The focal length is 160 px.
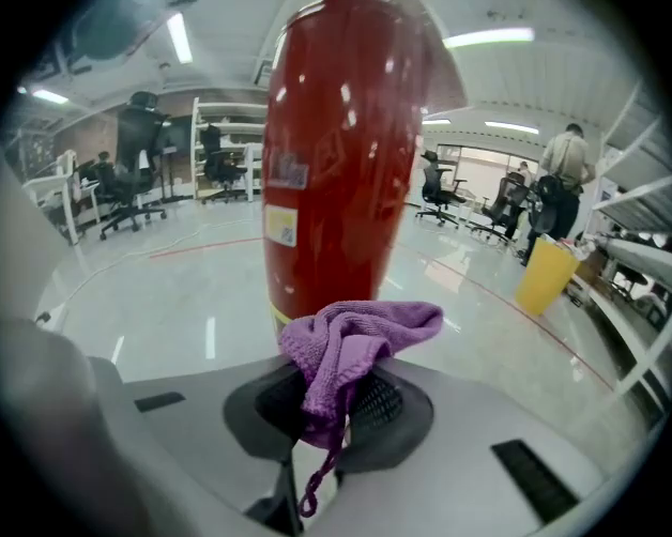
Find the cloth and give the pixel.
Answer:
(346,343)

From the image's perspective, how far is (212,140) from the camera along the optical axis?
1620mm

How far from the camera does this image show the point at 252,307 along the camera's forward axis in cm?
33.3

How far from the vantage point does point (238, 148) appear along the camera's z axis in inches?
95.15

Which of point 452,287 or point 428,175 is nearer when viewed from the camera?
point 452,287

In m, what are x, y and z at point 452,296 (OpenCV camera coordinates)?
(0.376, 0.092, 0.454)

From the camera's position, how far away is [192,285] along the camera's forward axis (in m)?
0.366

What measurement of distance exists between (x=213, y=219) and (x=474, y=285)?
160.6 cm

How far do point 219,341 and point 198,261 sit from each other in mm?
401

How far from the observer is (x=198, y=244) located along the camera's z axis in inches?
23.82

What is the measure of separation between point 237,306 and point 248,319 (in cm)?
5.5

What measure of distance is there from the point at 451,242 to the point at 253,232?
57.28 inches

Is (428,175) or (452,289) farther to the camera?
(428,175)

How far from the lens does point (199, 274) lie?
41.5cm

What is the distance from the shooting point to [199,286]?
36.8 centimetres

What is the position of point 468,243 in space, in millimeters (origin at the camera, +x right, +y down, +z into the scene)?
(1263, -242, 1283)

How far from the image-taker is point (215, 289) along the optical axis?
36.8 centimetres

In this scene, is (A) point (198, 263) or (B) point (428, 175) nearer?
(A) point (198, 263)

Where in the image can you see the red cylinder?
(339, 154)
